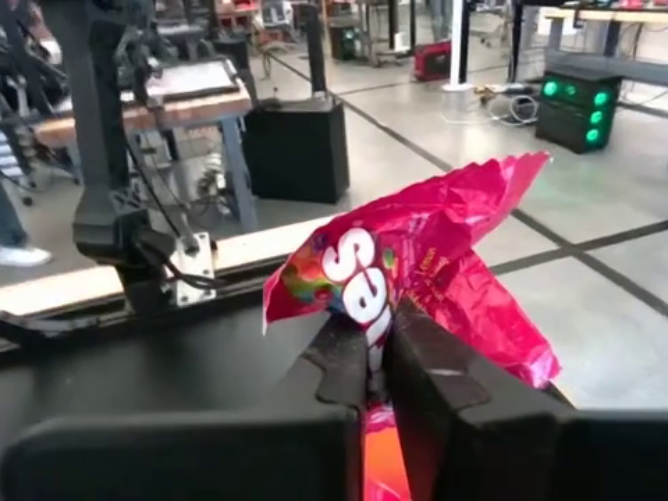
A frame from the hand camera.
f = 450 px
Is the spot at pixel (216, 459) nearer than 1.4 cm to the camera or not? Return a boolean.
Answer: False
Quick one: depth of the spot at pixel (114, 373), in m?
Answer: 0.503 m
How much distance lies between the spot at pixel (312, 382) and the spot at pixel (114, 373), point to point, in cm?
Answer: 51.4 cm
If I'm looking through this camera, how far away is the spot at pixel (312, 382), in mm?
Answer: 66 mm
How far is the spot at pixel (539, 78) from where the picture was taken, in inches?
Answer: 152.8 in
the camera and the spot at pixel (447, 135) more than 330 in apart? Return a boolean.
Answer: False
